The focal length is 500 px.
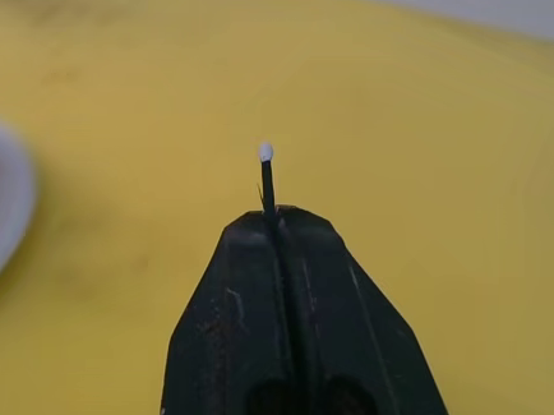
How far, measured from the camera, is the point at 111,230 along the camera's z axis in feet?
0.652

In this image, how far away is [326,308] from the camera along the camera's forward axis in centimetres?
6.8

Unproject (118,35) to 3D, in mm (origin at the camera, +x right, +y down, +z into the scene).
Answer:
(-96, -104, 287)

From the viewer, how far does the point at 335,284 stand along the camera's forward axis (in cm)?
7.2

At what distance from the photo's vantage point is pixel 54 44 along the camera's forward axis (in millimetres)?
275

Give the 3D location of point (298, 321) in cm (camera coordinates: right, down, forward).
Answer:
(0.3, 1.5, 6.8)

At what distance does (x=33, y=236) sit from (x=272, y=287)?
0.512 ft

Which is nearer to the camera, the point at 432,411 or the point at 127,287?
the point at 432,411

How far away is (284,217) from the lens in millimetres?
87

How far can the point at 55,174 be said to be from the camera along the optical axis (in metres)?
0.213

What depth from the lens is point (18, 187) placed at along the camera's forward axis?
7.49 inches

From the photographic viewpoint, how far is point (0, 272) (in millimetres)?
182

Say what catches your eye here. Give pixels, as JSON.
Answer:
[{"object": "match", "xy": [266, 175]}]

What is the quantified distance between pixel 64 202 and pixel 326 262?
0.161 m
